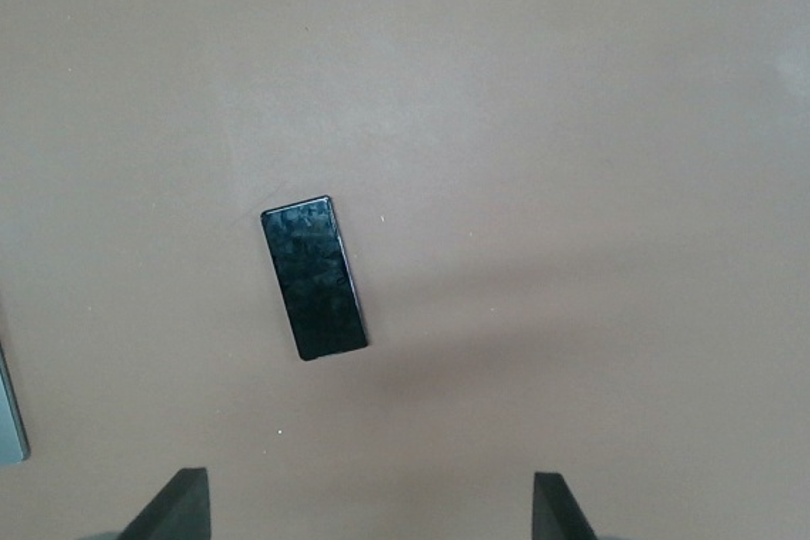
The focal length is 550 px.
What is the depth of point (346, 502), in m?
0.591
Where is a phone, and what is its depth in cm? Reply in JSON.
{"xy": [314, 276], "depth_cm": 55.2}
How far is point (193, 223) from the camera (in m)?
0.547
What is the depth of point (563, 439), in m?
0.582
